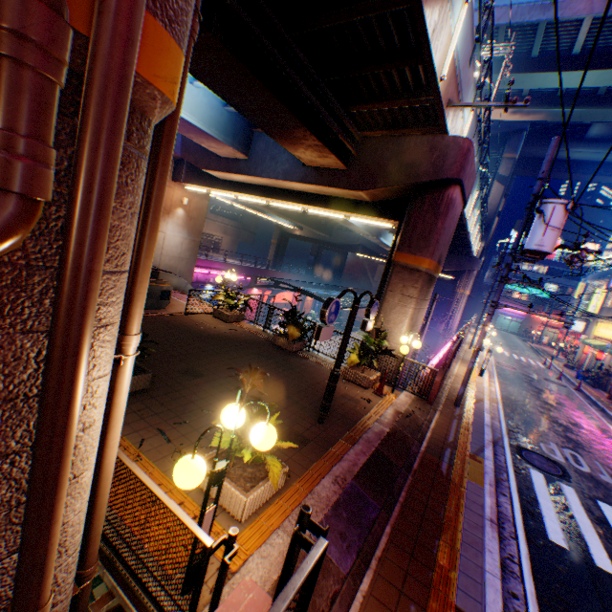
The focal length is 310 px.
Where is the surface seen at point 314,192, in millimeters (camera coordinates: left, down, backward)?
(-387, -5393, -14562)

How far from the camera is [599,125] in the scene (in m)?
33.1

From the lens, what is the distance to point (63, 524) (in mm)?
2307

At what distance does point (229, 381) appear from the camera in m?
8.45

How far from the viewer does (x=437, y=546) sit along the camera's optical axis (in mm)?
5078

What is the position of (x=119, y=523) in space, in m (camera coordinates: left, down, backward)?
(2.37, 2.76, -3.88)

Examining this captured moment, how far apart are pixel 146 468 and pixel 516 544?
6964 mm

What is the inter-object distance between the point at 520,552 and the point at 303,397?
5441 mm

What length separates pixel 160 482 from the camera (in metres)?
4.63

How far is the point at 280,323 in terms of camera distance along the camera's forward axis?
42.5 feet

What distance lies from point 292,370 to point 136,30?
31.7 feet

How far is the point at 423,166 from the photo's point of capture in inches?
431

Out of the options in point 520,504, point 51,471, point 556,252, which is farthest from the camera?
point 556,252

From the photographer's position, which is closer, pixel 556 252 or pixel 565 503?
pixel 565 503

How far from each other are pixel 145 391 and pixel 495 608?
283 inches

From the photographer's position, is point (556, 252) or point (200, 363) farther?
point (556, 252)

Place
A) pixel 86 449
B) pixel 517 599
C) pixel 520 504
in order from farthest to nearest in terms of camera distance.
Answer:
pixel 520 504
pixel 517 599
pixel 86 449

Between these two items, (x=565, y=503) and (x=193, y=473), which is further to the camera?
(x=565, y=503)

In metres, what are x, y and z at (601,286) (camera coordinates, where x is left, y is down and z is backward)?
(-42.75, -2.84, -44.34)

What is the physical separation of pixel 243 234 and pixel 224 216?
5739 millimetres

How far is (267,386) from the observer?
8.73 metres

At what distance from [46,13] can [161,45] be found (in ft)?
2.58

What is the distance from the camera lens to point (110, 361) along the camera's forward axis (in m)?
2.29
